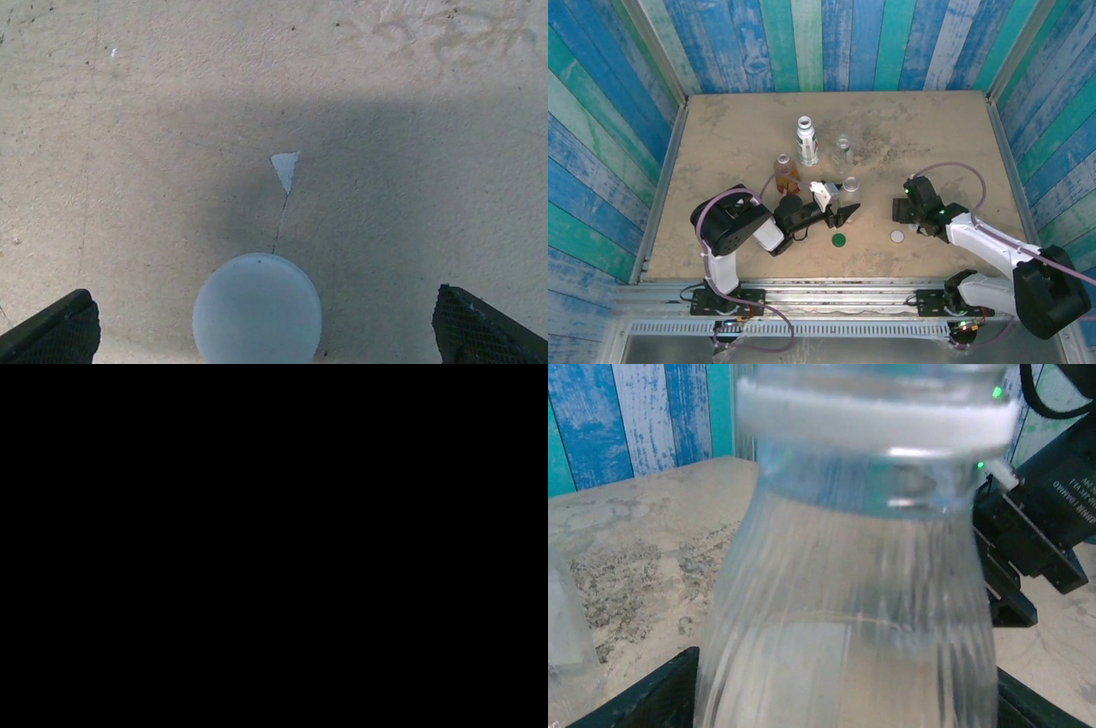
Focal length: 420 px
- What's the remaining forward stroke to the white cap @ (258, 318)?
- 0.016 metres
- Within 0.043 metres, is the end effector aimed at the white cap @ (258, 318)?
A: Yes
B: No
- A
